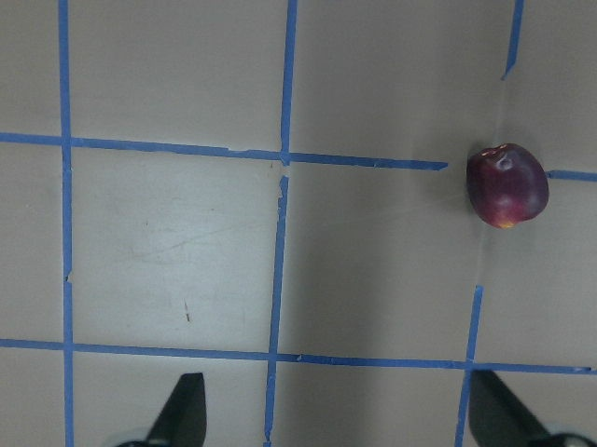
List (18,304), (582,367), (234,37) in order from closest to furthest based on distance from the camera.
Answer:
(234,37), (18,304), (582,367)

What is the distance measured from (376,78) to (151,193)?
279mm

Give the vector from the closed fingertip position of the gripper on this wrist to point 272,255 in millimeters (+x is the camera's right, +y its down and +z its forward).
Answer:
(-45, -22, 340)

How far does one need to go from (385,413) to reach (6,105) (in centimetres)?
56.1

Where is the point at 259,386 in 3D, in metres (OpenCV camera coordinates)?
(-0.050, 0.196, 0.526)

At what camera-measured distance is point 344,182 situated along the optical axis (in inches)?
19.27

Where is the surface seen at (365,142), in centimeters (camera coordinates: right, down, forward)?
(7.2, -9.2, 48.3)

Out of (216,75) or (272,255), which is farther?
(272,255)

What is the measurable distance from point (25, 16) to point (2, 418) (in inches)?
18.32

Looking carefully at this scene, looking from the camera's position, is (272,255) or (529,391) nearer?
(272,255)

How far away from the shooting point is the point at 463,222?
1.651ft

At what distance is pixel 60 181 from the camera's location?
1.568 feet

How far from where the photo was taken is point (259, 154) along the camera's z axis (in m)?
0.481

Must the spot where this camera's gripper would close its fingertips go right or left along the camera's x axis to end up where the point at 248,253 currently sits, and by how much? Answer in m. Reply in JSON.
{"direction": "left", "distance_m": 0.073}

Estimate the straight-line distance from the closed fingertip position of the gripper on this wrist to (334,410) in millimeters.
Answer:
412

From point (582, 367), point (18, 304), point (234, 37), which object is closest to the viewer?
point (234, 37)

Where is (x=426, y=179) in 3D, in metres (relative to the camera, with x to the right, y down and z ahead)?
(0.143, -0.053, 0.493)

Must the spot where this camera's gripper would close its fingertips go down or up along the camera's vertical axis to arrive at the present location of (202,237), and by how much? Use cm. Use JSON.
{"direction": "up", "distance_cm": 4.4}

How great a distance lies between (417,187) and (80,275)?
0.398 metres

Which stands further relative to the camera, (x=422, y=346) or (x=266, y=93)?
(x=422, y=346)

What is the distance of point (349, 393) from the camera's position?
53.1cm

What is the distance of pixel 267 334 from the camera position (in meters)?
0.515

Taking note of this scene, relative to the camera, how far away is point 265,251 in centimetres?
49.9

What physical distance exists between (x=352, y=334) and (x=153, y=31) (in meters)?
0.406

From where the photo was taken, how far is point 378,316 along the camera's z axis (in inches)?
20.33

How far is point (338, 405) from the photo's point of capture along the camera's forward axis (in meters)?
0.533

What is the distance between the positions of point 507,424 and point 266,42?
0.436m
